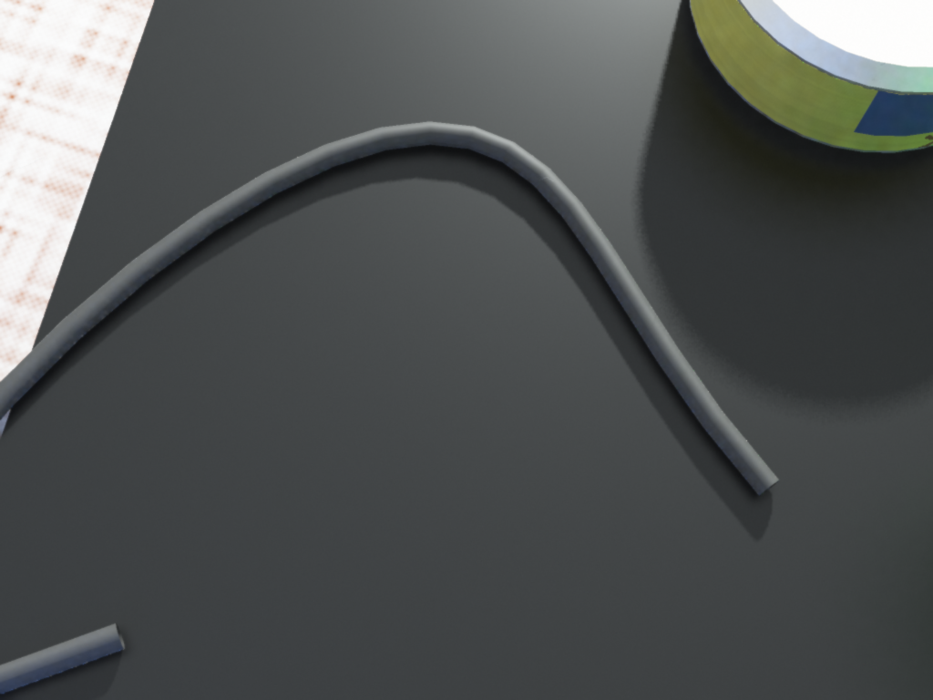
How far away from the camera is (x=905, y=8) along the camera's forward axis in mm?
318

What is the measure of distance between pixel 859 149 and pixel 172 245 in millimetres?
161

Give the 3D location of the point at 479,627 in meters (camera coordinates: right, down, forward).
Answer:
(0.003, 0.058, 0.298)

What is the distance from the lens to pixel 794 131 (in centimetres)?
34.0

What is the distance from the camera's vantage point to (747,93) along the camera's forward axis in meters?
0.34

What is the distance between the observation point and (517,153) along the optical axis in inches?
13.11

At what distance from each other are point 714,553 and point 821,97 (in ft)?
0.35

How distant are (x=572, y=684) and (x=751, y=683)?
0.122 ft

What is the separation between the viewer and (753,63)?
330 millimetres

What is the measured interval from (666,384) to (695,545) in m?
0.04

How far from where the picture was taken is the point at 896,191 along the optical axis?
0.34 meters

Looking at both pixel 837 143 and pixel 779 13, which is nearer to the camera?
pixel 779 13

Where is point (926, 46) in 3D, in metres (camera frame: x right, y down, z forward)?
(0.101, -0.066, 0.314)

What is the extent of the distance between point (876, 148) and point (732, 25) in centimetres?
4.5

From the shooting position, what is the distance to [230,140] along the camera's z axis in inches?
13.25

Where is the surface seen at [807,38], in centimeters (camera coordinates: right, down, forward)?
(7.5, -6.8, 31.5)

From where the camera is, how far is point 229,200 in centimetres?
32.5

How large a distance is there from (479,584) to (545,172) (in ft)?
0.32

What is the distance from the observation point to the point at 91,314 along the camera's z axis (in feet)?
1.03
